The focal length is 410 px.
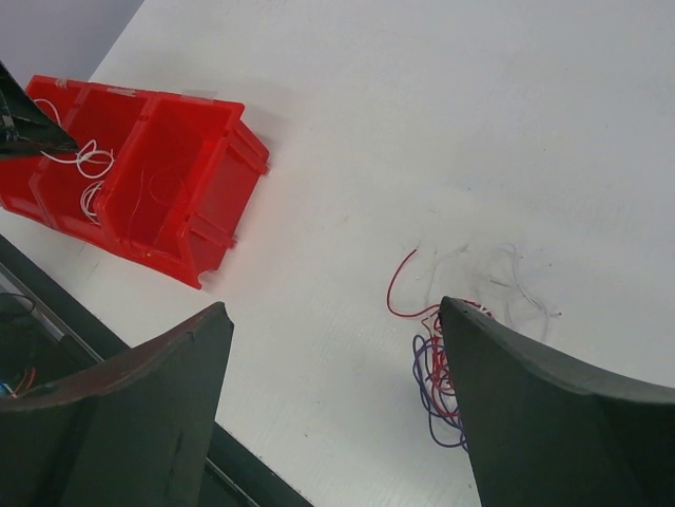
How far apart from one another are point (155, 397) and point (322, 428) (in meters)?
0.287

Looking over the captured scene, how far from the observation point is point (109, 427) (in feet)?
0.230

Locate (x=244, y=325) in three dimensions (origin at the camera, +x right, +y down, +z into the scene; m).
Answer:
(-0.093, 0.066, 0.406)

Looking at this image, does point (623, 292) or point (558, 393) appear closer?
point (558, 393)

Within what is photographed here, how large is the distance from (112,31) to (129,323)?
1.811 feet

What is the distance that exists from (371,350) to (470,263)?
0.113m

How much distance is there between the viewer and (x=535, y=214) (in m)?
0.344

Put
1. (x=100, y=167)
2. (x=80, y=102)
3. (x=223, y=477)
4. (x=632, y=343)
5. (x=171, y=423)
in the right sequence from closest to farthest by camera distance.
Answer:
(x=171, y=423), (x=632, y=343), (x=223, y=477), (x=80, y=102), (x=100, y=167)

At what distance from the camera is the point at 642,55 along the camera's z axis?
35.5 centimetres

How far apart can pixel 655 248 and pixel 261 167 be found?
360mm

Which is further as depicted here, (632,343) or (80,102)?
(80,102)

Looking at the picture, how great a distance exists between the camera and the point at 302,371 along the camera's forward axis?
37.1 centimetres

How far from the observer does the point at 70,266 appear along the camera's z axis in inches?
20.43

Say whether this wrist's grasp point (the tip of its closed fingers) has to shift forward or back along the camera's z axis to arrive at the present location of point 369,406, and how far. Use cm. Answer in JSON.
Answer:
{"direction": "forward", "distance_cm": 19.2}

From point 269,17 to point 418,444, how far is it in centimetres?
53.2

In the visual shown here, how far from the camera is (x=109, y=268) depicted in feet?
1.620

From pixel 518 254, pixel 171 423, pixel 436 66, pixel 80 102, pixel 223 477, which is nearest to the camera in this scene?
pixel 171 423

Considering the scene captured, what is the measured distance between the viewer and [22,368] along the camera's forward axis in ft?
1.516

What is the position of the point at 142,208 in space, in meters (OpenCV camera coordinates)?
(-0.215, -0.055, 0.449)

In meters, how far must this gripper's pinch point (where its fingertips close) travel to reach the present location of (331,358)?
0.227

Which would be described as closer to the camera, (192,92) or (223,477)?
(223,477)

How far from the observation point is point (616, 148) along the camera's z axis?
1.109 feet

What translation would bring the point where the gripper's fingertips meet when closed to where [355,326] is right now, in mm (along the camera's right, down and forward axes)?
(17, 43, 217)

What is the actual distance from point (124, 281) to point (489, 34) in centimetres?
48.1

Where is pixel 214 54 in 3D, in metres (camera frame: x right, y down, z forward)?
(-0.167, -0.275, 0.550)

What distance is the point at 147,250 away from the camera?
416 millimetres

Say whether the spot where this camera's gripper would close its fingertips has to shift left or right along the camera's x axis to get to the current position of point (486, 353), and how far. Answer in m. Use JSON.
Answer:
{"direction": "right", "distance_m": 0.039}
